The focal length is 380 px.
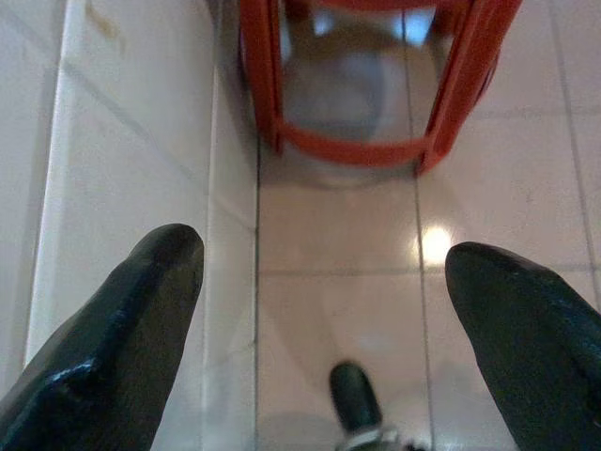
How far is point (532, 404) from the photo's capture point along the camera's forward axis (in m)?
0.069

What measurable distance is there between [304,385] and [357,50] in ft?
2.195

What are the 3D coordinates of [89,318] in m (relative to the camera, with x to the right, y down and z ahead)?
(-0.035, 0.015, 0.062)

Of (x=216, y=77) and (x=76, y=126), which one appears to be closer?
(x=76, y=126)

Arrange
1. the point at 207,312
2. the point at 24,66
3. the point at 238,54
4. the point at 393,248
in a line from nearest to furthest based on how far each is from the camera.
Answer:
the point at 24,66, the point at 207,312, the point at 238,54, the point at 393,248

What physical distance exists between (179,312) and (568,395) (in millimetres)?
75

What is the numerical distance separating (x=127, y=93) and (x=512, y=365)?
287 millimetres

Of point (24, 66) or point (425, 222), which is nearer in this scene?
point (24, 66)

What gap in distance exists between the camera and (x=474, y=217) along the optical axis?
671mm

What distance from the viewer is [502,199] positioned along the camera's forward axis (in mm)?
674

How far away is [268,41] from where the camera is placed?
0.492m

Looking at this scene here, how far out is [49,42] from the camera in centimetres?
20.6

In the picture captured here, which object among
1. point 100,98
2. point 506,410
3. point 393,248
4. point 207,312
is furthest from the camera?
point 393,248

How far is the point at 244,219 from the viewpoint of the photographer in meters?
0.629

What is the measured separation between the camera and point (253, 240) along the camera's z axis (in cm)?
68.3

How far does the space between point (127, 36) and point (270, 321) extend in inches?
19.90

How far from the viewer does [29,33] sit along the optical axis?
0.195 meters

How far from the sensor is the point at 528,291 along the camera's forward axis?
0.071 m

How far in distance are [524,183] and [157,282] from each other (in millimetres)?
741

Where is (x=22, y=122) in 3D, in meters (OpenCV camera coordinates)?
(-0.142, -0.052, 0.188)

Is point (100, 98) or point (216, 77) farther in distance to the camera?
point (216, 77)

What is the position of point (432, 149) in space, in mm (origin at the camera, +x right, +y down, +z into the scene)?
(219, -133, 653)

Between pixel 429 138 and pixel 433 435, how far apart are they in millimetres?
480
